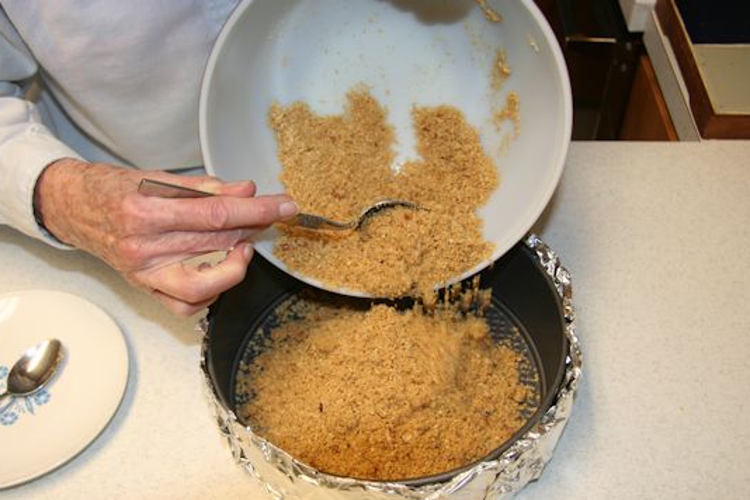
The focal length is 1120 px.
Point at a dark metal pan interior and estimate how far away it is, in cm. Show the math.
Location: (504, 319)
Endpoints: (209, 325), (563, 327)
Size in the image = √((563 − 209)² + (327 − 325)²) = 354 px
Physical size ≈ 24.3 cm
Distance from the camera = focal length × physical size ÷ size in the image = 1120 × 24.3 ÷ 354 = 76.9 cm
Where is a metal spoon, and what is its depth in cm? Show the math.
Location: (295, 221)
Endpoints: (138, 190), (422, 209)
Size in the image = √((422 − 138)² + (209 − 190)²) = 285 px
Physical size ≈ 16.5 cm
Distance from the camera = focal length × physical size ÷ size in the image = 1120 × 16.5 ÷ 285 = 64.8 cm
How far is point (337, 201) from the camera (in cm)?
74.6
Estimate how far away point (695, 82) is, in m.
0.897
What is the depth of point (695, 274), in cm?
80.6
